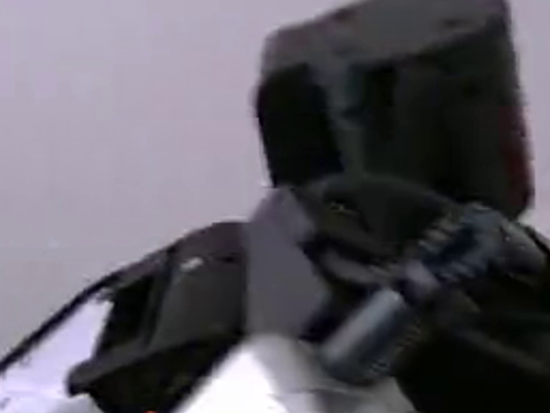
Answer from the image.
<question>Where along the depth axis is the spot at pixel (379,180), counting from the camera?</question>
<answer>About 20.3 cm.</answer>
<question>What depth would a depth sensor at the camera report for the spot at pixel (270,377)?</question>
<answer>About 14.6 cm.</answer>
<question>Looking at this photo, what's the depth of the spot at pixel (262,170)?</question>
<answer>About 87.8 cm.</answer>
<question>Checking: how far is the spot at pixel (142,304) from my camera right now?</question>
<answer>About 29.9 cm.</answer>
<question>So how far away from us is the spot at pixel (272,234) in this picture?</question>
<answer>About 17.0 cm.</answer>
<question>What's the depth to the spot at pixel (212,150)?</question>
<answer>About 86.7 cm.</answer>
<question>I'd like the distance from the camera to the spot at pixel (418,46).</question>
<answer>About 21.5 cm.</answer>
